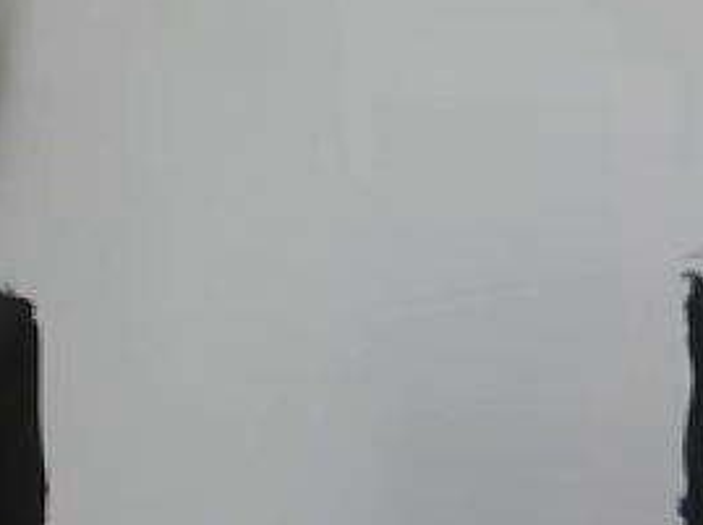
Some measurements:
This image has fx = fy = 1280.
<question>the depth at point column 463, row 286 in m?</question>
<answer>about 0.387 meters</answer>
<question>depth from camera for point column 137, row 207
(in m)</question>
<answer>about 0.424 meters</answer>
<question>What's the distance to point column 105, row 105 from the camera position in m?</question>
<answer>about 0.453 meters</answer>
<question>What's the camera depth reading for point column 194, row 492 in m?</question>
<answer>about 0.363 meters</answer>
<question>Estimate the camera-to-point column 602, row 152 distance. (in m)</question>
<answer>about 0.408 meters</answer>
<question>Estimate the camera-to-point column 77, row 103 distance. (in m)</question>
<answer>about 0.456 meters</answer>
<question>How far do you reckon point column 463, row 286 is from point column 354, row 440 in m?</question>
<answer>about 0.058 meters</answer>
